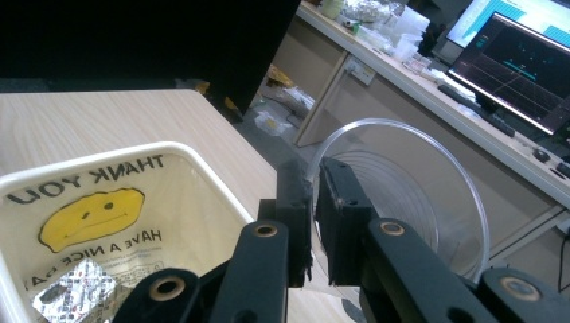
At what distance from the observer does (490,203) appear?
131.1 centimetres

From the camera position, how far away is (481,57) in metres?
1.509

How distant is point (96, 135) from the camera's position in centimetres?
43.3

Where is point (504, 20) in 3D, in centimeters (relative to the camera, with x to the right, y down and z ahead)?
(107.7, -68.7, 141.9)

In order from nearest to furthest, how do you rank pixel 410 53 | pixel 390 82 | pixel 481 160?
pixel 481 160 → pixel 390 82 → pixel 410 53

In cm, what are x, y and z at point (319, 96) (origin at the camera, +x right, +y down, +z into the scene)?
(20.0, -37.5, 168.7)

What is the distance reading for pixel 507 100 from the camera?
1.492 m

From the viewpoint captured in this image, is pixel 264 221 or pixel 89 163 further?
pixel 89 163

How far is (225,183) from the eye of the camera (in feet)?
1.571

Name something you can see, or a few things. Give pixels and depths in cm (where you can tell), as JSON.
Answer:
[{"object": "crumpled foil scrap", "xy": [77, 288], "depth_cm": 26.9}, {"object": "bag", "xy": [101, 207], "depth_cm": 26.2}, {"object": "clear plastic cup", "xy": [430, 202]}]

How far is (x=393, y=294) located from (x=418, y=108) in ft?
4.921

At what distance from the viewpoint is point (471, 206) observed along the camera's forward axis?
15.3 cm

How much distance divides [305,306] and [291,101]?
1.889m

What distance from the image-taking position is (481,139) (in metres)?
1.246

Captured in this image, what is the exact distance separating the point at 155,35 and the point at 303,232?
4.099 feet

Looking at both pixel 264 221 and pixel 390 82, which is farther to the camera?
pixel 390 82

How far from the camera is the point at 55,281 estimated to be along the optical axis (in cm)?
26.3

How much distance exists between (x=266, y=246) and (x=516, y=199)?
155.4 centimetres
